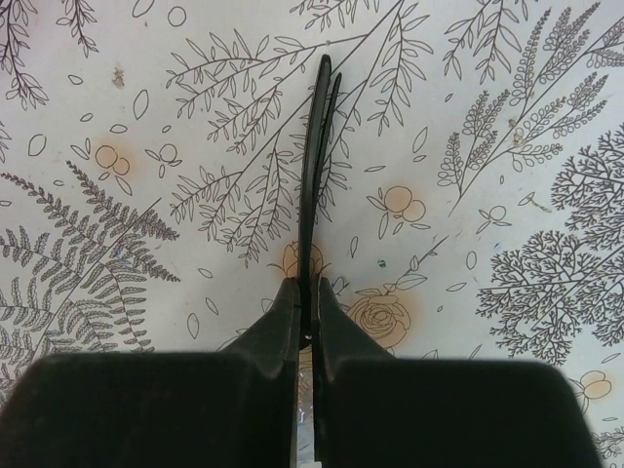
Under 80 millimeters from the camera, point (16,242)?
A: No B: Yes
A: No
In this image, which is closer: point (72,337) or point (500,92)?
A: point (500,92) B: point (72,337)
A: point (500,92)
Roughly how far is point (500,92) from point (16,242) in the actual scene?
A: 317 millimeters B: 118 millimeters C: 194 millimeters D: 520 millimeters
C: 194 millimeters
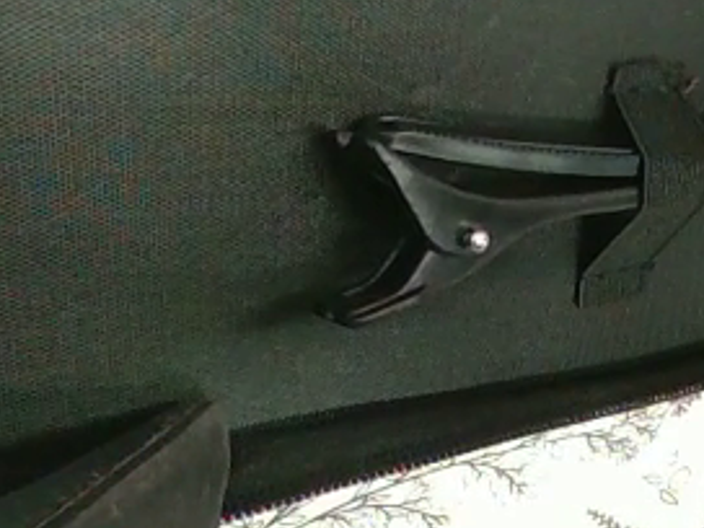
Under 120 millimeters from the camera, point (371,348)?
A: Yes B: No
B: No
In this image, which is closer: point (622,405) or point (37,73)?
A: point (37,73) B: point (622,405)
A: point (37,73)
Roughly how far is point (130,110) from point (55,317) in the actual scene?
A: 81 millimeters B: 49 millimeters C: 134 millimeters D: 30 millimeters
D: 30 millimeters
